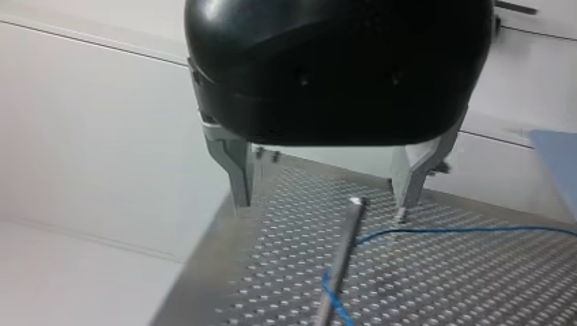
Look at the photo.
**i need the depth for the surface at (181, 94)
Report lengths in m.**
about 1.201m

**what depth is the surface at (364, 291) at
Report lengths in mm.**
about 438mm

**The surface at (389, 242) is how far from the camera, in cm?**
about 54.8cm

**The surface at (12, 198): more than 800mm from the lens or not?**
yes

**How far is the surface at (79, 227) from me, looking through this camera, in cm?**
about 144.2cm

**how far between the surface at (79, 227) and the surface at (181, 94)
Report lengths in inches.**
about 25.1in

